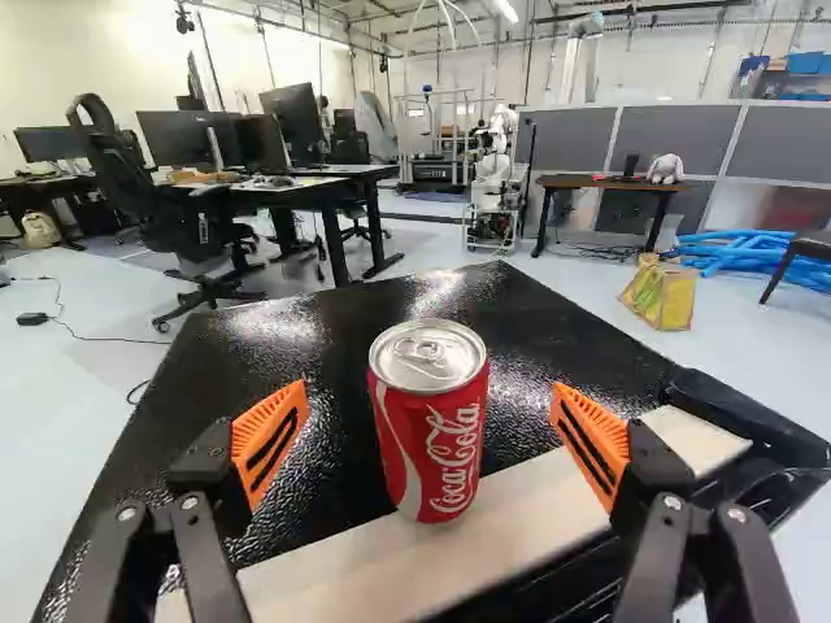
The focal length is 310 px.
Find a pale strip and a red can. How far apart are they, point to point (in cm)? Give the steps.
Pale strip: at (313, 586), depth ~ 15.4 cm
Red can: at (448, 454), depth ~ 14.2 cm
Gap across the image ~ 9.8 cm
Depth gap = 15.4 - 14.2 = 1.2 cm
Straight-line distance = sqrt(gap across the image**2 + depth gap**2) = sqrt(9.8**2 + 1.2**2) = 9.9 cm
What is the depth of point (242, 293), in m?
2.159
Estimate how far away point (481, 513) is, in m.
0.180
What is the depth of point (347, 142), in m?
2.539
